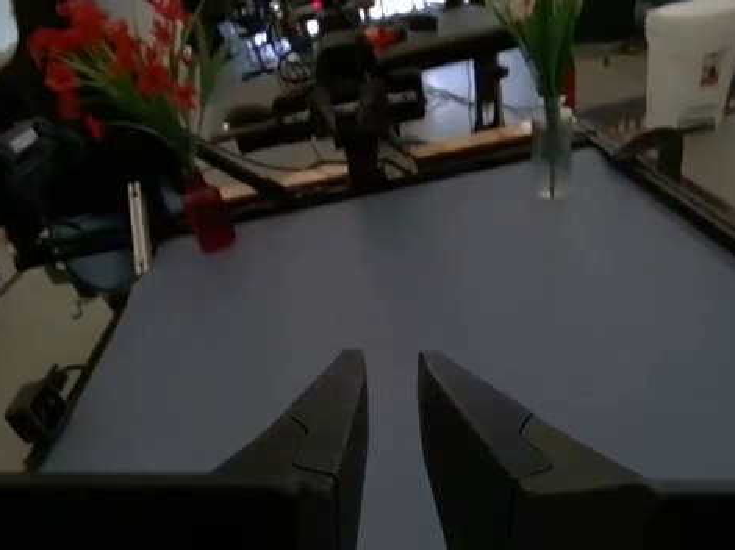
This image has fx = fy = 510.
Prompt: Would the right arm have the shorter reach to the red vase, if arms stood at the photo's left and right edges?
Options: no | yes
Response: no

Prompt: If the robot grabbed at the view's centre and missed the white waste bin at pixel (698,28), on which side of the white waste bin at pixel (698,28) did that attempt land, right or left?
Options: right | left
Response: left

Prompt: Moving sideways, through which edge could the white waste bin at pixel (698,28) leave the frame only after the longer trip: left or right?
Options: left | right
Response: left

